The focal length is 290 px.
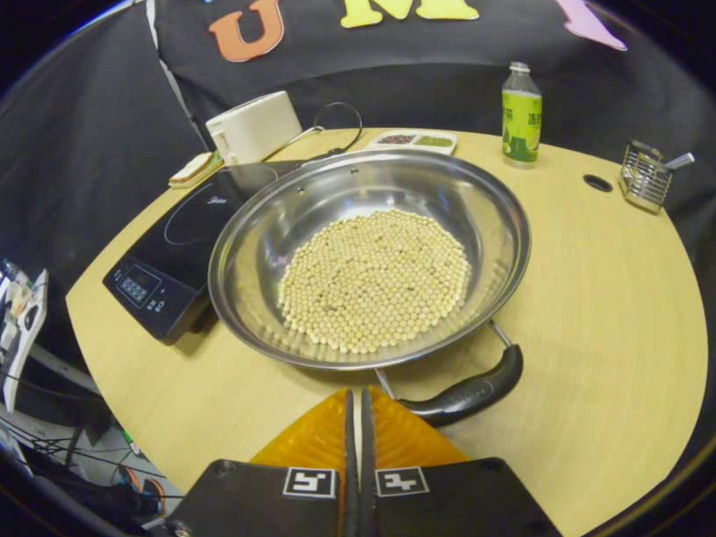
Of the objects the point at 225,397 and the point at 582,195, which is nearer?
the point at 225,397

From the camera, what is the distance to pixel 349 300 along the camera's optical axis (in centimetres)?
24.2

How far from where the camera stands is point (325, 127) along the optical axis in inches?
29.99

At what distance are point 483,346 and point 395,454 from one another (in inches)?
5.81

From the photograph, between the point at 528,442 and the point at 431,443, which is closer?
the point at 431,443

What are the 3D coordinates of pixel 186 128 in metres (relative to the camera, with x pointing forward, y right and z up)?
(0.803, -0.652, 0.625)

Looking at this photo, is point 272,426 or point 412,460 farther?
point 272,426

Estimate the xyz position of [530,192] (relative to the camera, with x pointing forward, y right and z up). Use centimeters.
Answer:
(33.0, 24.3, 12.5)

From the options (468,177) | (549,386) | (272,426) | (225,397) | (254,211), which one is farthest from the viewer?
(254,211)

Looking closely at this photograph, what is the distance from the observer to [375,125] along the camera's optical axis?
70.1cm

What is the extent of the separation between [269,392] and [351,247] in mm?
176

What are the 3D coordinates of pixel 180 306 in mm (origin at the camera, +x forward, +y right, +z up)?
(236, -177, -41)

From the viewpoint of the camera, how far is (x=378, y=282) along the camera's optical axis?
0.821 ft

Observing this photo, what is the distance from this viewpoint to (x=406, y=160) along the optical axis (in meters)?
0.292

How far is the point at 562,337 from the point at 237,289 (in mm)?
287

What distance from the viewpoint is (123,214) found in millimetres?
830

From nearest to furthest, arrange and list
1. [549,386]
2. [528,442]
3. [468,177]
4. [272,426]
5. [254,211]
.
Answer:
[528,442], [549,386], [272,426], [468,177], [254,211]

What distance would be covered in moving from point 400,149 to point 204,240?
0.867 ft

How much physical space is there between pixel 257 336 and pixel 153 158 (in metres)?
1.019

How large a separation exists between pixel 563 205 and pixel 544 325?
220mm

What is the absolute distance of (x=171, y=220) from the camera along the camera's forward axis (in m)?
0.367

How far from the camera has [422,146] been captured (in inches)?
17.48

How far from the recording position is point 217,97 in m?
0.748
